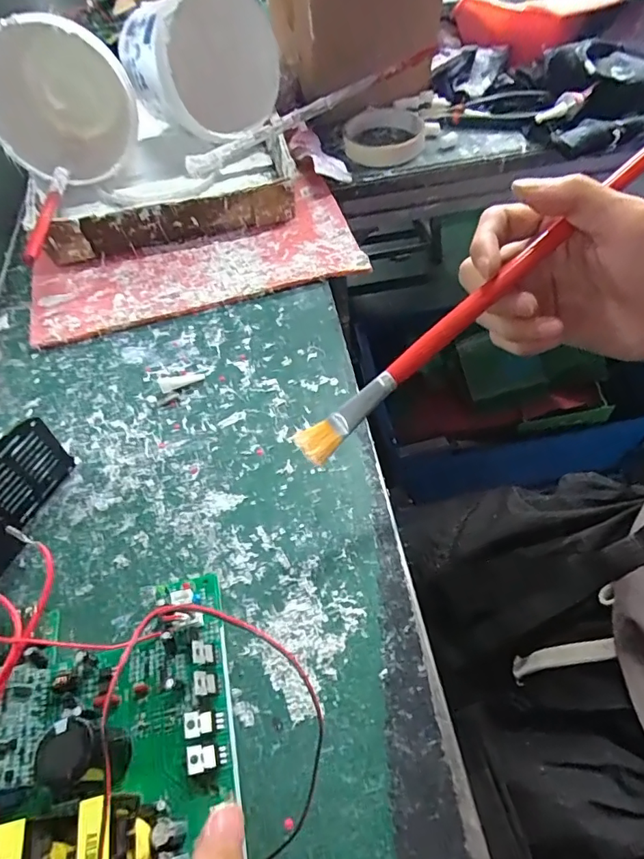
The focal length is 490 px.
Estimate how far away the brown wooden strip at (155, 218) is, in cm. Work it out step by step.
Edge pixels: (47, 245), (294, 202)
Physical size ≈ 22.0 cm
Size in pixels = √((294 − 47)² + (245 − 202)²) = 251 px
Depth = focal length × physical size ÷ size in pixels = 490 × 22.0 ÷ 251 = 42.9 cm
